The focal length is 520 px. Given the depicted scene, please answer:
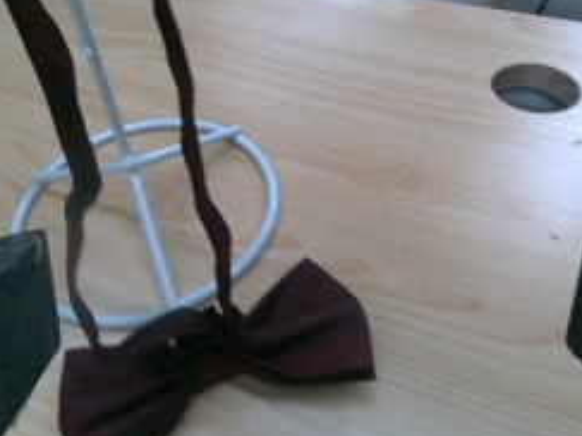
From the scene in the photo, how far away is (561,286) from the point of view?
0.735 feet

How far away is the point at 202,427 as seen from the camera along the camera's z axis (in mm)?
194

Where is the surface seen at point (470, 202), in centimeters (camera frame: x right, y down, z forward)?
(8.7, -0.8, 25.6)

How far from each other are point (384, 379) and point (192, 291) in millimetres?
89

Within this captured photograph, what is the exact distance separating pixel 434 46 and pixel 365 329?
0.227 metres

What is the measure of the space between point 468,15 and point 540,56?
0.064 meters

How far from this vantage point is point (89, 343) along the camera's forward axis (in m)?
0.207

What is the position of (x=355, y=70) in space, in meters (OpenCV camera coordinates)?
(0.041, -0.094, 0.334)

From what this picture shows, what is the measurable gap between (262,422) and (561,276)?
0.461 ft

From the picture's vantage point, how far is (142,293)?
23.1 cm

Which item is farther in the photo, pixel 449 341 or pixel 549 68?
pixel 549 68

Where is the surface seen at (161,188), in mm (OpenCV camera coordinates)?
(-69, -16, 275)

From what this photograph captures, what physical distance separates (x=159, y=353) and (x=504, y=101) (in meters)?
0.242

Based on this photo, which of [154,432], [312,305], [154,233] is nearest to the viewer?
[154,432]

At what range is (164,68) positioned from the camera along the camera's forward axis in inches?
13.80

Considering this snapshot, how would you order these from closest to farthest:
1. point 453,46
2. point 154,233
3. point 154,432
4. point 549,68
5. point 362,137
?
1. point 154,432
2. point 154,233
3. point 362,137
4. point 549,68
5. point 453,46

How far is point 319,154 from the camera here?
0.935 ft

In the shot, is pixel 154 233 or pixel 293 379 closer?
pixel 293 379

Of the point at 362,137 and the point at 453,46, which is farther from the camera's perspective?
the point at 453,46

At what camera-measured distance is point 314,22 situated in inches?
14.85

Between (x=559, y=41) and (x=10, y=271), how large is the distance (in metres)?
0.367

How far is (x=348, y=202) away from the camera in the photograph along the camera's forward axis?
0.260m

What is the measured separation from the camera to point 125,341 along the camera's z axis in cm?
20.2
